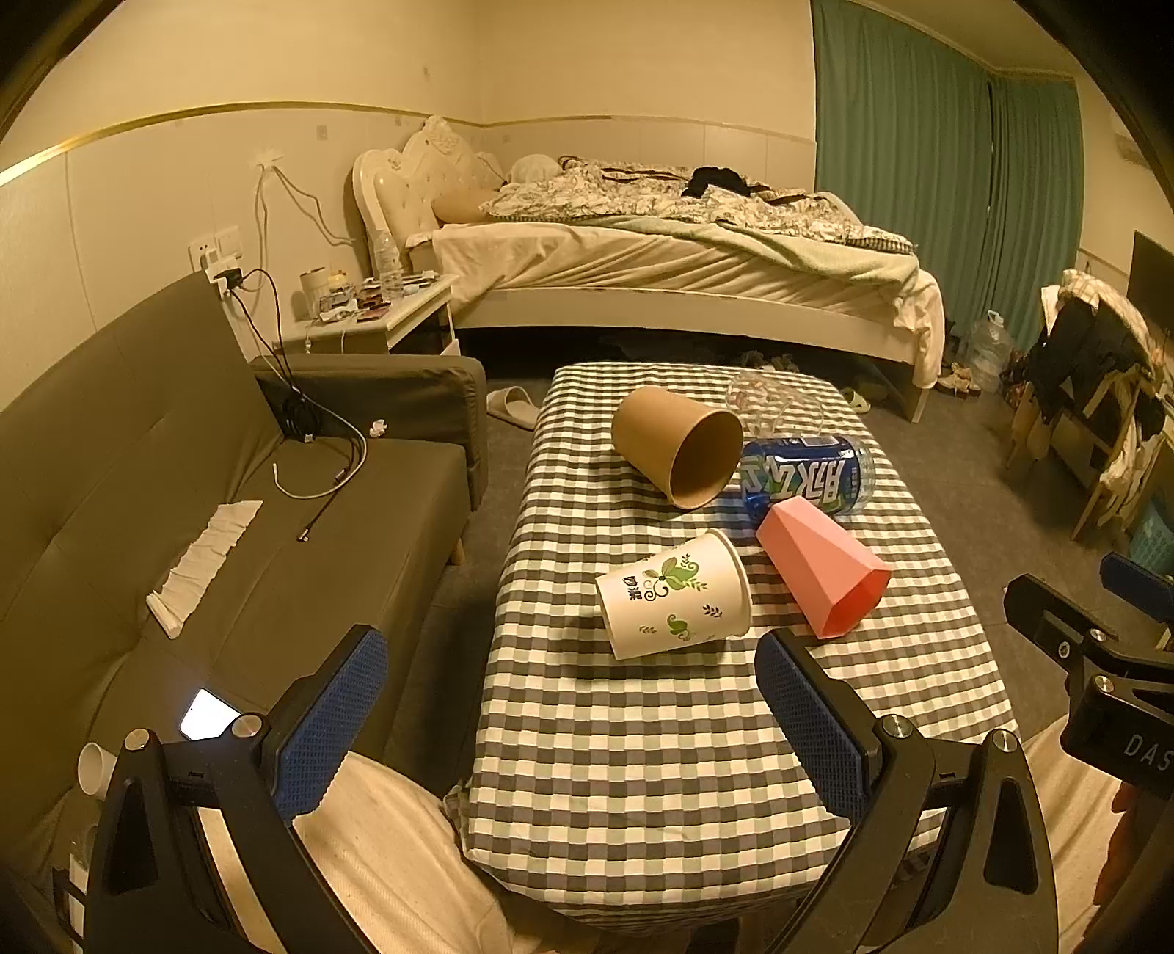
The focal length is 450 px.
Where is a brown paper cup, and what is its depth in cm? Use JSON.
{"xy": [676, 446], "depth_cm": 33.2}
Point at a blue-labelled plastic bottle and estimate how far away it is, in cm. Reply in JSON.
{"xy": [808, 478], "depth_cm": 32.0}
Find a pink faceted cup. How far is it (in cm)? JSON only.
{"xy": [822, 574], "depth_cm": 25.3}
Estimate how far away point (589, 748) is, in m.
0.23
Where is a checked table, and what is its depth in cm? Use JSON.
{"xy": [661, 771], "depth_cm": 21.6}
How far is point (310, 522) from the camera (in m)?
0.67
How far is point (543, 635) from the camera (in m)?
0.29
